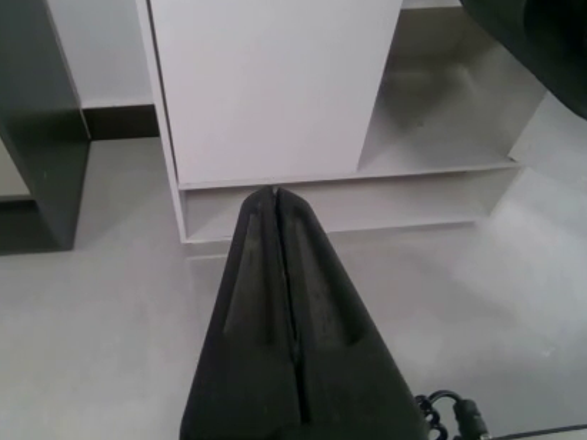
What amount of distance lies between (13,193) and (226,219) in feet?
0.969

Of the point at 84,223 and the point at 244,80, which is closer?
the point at 244,80

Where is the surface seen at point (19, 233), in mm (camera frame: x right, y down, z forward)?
(-409, 20, 652)

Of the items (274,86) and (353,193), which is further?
(353,193)

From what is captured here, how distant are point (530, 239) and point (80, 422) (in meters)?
0.687

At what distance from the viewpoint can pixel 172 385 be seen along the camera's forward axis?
1.853 feet

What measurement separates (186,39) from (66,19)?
338 millimetres

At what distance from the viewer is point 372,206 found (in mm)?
741

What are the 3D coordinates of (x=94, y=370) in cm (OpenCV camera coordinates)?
(-25.2, 19.2, 56.6)

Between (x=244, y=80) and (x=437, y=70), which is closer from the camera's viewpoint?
(x=244, y=80)

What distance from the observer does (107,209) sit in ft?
2.385

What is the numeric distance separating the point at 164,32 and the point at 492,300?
55.8cm

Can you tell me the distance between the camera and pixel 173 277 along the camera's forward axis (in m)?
0.660

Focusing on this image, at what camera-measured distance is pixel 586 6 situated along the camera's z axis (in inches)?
15.61

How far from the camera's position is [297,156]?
0.587 meters

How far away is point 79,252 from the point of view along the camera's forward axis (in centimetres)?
67.2

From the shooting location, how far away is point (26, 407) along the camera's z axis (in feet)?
1.734

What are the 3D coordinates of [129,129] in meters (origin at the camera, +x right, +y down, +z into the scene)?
(-0.296, -0.164, 0.813)

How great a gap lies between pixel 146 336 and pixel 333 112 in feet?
1.219

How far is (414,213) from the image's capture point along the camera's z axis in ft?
2.433

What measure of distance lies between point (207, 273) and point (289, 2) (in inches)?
15.19
